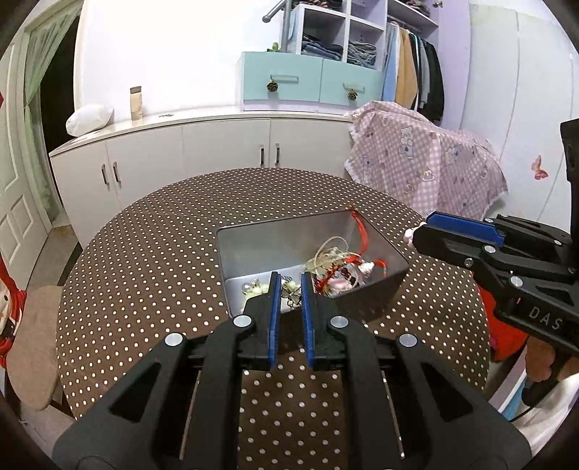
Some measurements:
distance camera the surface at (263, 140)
About 912mm
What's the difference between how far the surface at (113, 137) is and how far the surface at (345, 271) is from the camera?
About 471mm
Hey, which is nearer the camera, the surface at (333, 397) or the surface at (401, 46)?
The surface at (333, 397)
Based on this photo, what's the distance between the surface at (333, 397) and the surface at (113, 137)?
About 1078mm
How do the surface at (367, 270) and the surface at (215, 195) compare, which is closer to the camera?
The surface at (367, 270)
